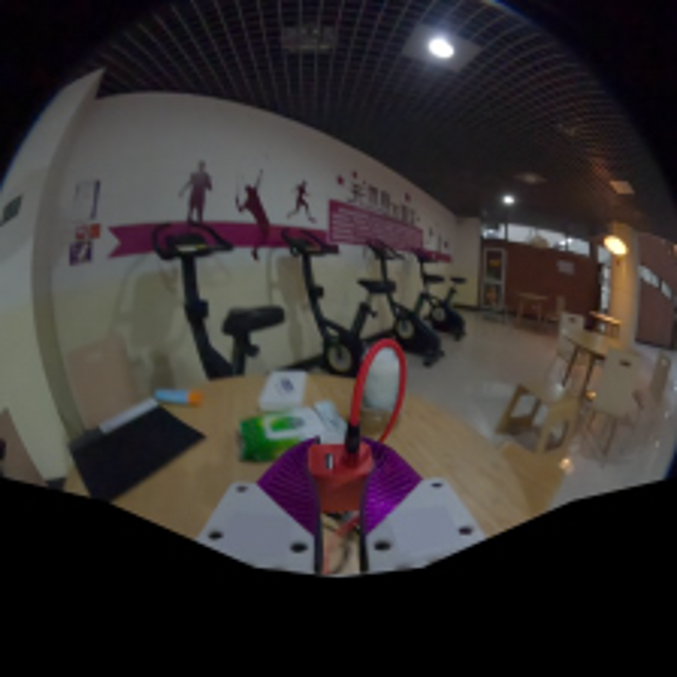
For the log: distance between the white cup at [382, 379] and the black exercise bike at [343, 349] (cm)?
About 158.4 cm

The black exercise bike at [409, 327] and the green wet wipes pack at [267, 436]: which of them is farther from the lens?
The black exercise bike

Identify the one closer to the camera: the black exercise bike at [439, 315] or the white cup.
The white cup

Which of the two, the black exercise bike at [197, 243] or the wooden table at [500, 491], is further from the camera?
The black exercise bike

